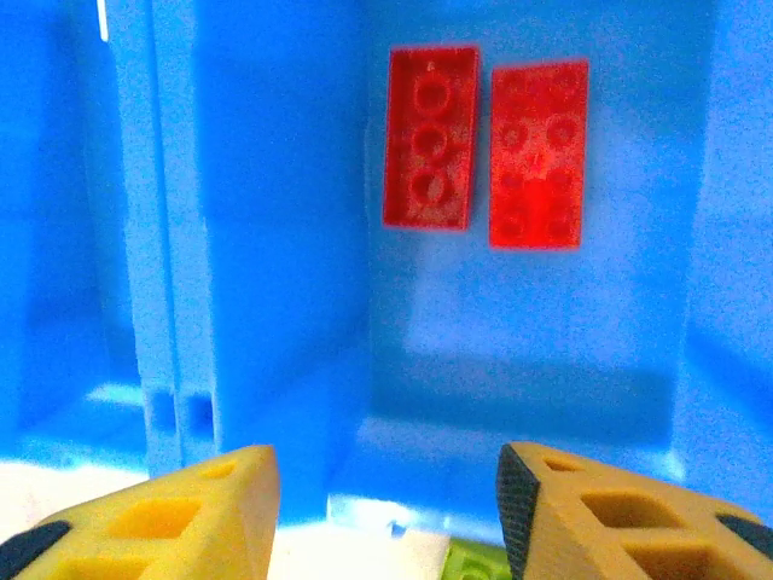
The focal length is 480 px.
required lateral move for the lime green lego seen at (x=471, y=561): right
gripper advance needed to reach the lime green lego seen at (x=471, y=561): 7.1 cm
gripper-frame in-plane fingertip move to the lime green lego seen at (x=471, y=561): right: 4.0 cm; down: 13.3 cm
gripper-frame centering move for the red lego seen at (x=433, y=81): right: 1.7 cm; up: 6.5 cm
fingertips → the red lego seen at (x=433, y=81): 13.9 cm
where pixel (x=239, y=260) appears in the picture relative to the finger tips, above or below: above
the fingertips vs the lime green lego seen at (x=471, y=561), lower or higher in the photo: higher
